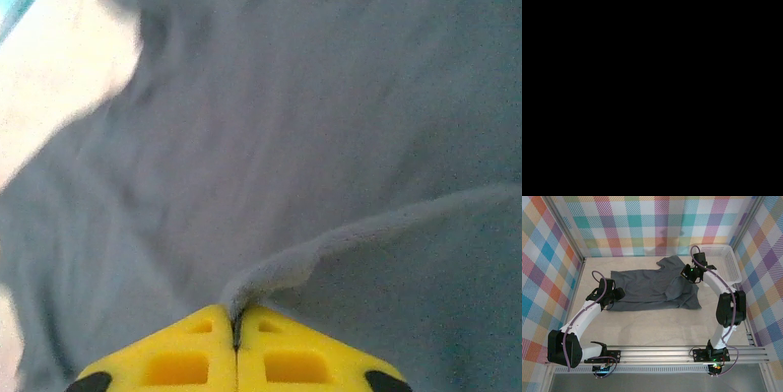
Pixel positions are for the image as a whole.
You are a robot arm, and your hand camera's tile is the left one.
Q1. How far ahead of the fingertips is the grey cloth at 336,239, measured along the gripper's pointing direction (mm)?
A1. Approx. 117 mm.

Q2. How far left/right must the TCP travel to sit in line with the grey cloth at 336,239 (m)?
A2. 0.058 m to the right.

